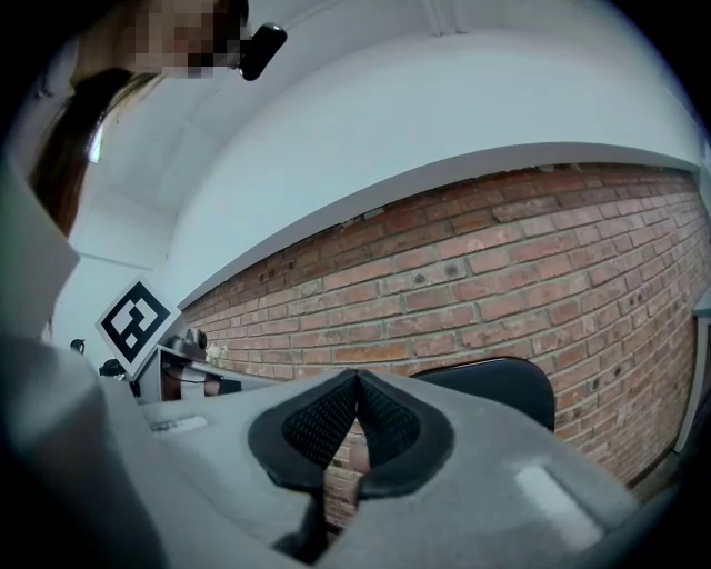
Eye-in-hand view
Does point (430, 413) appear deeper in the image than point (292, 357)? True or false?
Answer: false
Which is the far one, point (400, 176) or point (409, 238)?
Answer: Point (409, 238) sits farther back.
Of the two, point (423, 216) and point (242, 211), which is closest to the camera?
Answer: Point (423, 216) is closer.
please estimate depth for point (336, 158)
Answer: Approximately 44.8 centimetres.
